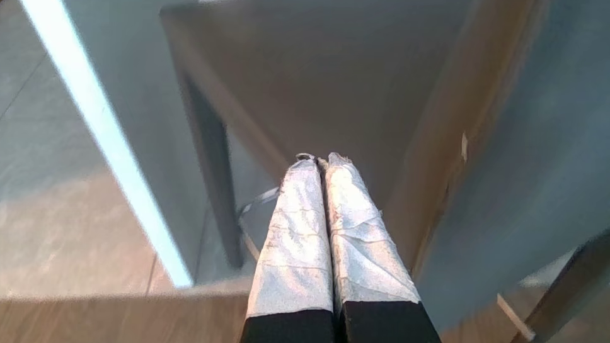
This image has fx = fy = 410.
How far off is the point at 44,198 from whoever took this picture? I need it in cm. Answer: 102.4
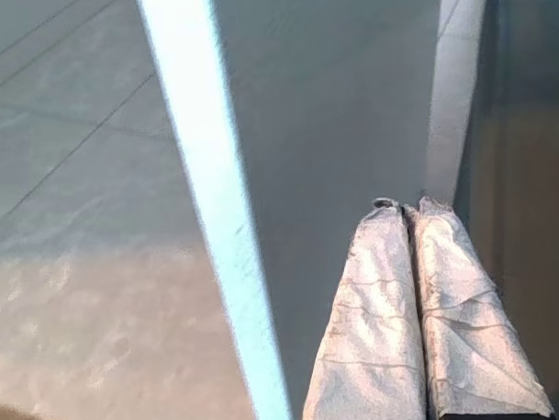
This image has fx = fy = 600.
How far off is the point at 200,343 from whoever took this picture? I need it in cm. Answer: 91.8
